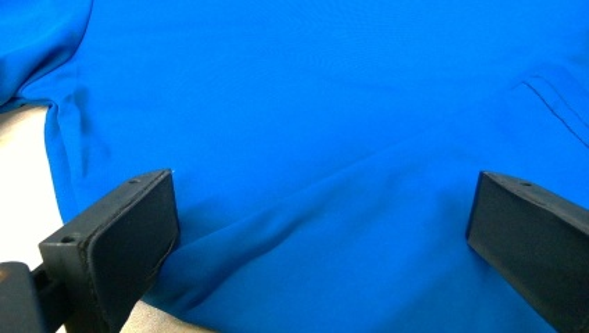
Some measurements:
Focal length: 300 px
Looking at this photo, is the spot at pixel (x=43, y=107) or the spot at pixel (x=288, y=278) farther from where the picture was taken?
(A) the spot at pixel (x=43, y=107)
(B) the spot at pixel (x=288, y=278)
(A) the spot at pixel (x=43, y=107)
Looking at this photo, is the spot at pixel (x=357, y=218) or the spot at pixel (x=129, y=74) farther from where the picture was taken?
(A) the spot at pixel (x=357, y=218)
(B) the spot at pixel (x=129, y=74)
(B) the spot at pixel (x=129, y=74)
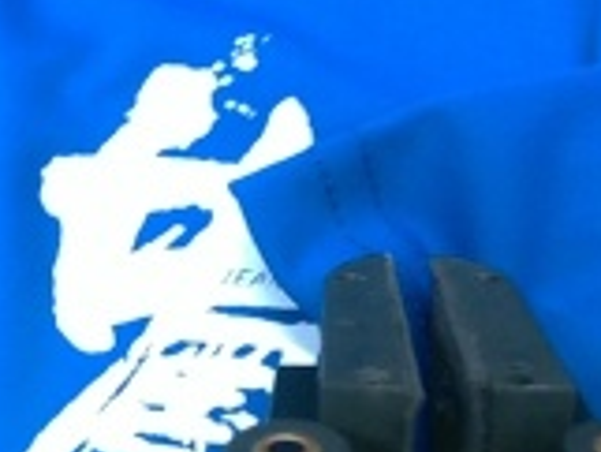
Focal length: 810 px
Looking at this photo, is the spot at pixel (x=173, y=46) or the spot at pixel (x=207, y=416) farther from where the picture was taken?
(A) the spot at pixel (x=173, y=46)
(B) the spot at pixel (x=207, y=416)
(A) the spot at pixel (x=173, y=46)
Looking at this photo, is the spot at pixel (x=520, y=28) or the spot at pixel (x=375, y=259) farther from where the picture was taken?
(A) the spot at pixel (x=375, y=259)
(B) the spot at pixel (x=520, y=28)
(B) the spot at pixel (x=520, y=28)
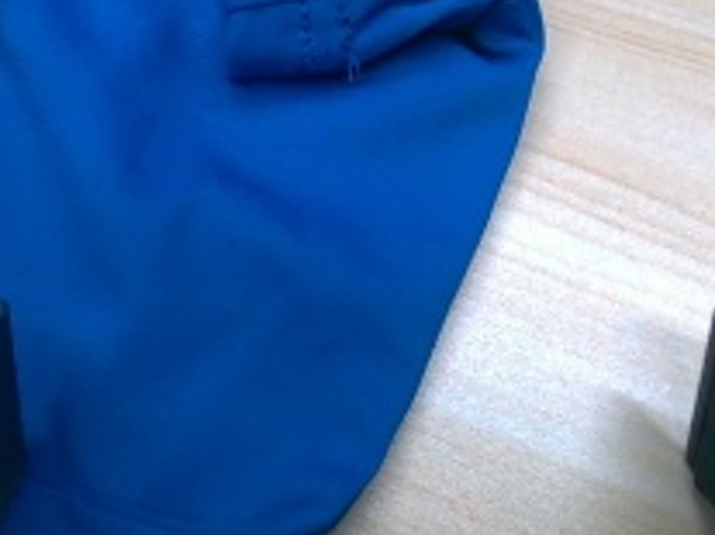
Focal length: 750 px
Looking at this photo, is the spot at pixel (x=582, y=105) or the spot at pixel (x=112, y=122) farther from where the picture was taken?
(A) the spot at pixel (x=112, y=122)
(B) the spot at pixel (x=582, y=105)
(B) the spot at pixel (x=582, y=105)
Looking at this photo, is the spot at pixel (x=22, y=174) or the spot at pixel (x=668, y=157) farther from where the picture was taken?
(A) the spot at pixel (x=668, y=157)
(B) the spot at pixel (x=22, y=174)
(A) the spot at pixel (x=668, y=157)
